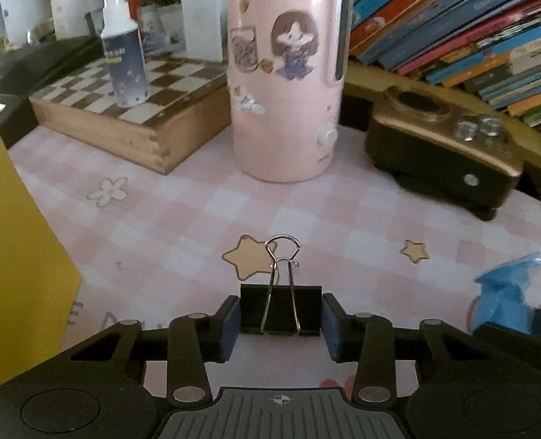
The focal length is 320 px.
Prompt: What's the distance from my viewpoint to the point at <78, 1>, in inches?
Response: 17.8 in

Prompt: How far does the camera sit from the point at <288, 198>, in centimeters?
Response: 23.4 cm

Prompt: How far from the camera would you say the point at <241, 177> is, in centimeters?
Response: 25.1 cm

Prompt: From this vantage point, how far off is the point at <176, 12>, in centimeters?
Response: 44.9 cm

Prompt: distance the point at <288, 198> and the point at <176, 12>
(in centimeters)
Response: 44.7 cm

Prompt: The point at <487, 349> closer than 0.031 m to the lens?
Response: no

